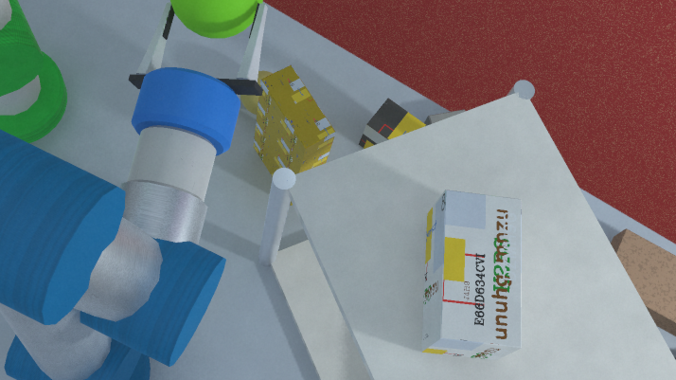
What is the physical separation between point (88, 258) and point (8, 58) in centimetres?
43.5

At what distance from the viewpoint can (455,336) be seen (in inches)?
25.83

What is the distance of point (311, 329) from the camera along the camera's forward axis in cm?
96.8

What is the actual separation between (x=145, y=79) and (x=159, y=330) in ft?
0.67

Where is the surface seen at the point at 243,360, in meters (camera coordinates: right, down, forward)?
(-0.109, 0.197, 0.958)

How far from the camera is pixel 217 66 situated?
1083mm

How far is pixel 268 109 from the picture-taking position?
2.982 ft

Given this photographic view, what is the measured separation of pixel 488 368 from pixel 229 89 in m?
0.32

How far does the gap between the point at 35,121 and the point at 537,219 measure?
596mm

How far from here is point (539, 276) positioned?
753 millimetres

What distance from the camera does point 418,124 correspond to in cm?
102.2

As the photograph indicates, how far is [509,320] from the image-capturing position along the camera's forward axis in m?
0.67

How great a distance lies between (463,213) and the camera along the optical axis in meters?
0.69

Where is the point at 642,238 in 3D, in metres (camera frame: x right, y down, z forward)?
(0.378, 0.060, 1.040)

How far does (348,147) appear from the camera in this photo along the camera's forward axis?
3.506 feet

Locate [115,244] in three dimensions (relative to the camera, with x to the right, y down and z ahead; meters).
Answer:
(-0.145, 0.036, 0.540)
